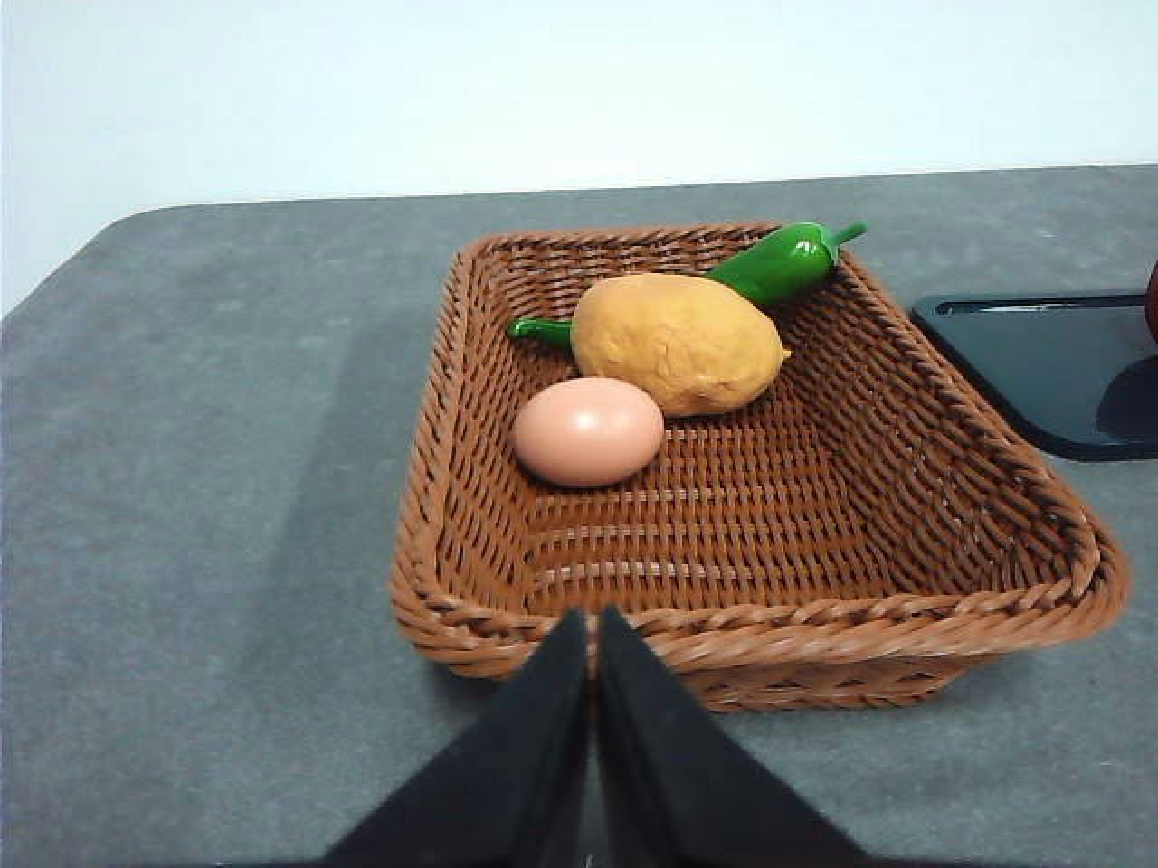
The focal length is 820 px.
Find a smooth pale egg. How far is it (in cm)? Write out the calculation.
Position in the image: (588, 433)
Endpoints: (512, 432), (663, 432)
Span in the image = 663 - 512 = 151 px
True span ≈ 5.9 cm
Depth = focal length · true span / span in the image = 820 · 5.9 / 151 = 32.0 cm
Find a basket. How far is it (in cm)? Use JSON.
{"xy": [842, 541], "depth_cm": 30.6}
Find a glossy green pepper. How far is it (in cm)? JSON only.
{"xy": [793, 254], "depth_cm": 38.9}
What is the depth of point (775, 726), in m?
0.250
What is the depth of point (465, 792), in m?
0.076
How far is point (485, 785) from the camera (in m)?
0.077
